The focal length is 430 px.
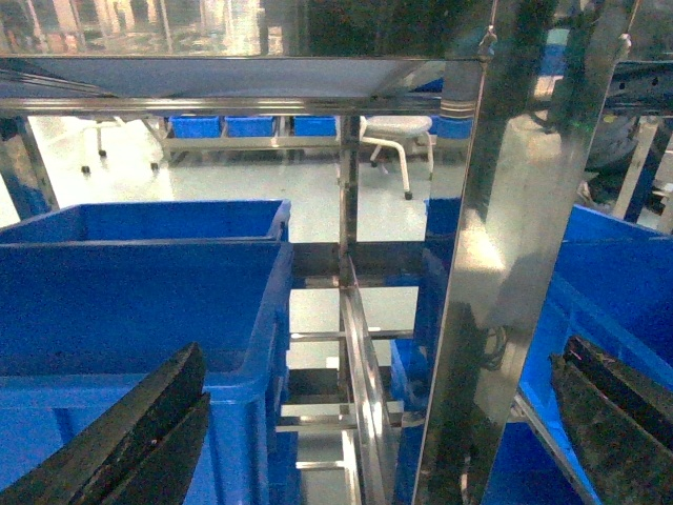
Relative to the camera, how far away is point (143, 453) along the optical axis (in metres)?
0.07

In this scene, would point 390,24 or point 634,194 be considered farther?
point 634,194

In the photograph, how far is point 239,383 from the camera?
0.913 ft

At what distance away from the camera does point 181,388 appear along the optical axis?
0.09m

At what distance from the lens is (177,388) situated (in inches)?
3.33

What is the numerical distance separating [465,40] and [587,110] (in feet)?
0.13

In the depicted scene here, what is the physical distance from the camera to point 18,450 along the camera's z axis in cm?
29.8

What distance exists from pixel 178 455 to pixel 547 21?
134 millimetres

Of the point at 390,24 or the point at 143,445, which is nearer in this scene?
the point at 143,445

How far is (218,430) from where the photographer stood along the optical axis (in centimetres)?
30.5

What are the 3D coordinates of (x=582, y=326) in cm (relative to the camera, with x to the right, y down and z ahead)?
(22.2, 6.0, 39.8)

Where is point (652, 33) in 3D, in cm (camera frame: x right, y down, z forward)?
(8.2, -6.2, 11.4)

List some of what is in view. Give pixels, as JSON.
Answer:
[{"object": "blue crate", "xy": [138, 285]}]

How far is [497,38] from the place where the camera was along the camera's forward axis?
10.9 centimetres

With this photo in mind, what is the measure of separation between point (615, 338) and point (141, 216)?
0.92 m

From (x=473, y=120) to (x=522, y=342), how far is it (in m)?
0.09

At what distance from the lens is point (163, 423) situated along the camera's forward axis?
3.16 inches
